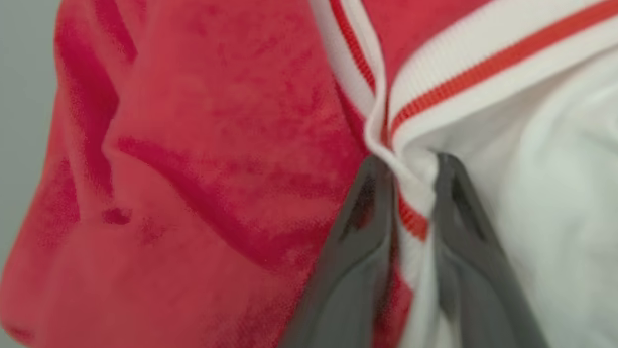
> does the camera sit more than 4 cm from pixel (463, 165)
yep
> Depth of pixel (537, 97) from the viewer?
about 9 cm
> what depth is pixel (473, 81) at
about 9 cm
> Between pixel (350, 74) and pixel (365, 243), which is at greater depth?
pixel (350, 74)
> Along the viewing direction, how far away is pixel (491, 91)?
about 9 cm
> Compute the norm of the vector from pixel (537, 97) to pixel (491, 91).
about 1 cm
